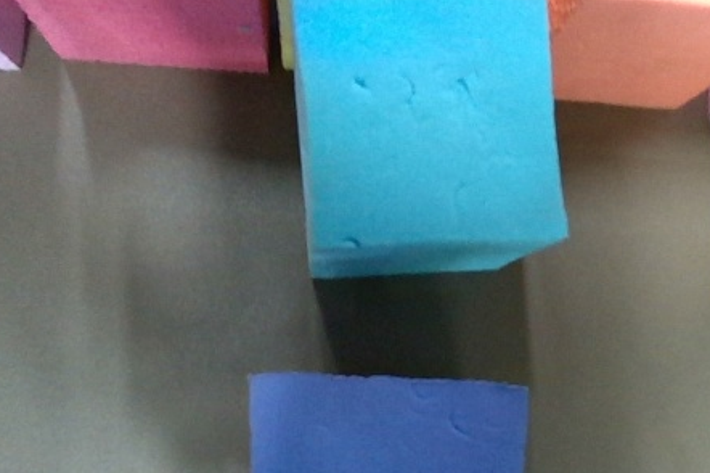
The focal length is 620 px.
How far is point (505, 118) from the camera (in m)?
0.139
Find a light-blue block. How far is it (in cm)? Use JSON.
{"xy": [424, 71], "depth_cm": 13.7}
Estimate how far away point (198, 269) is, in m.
0.182
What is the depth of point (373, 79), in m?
0.134
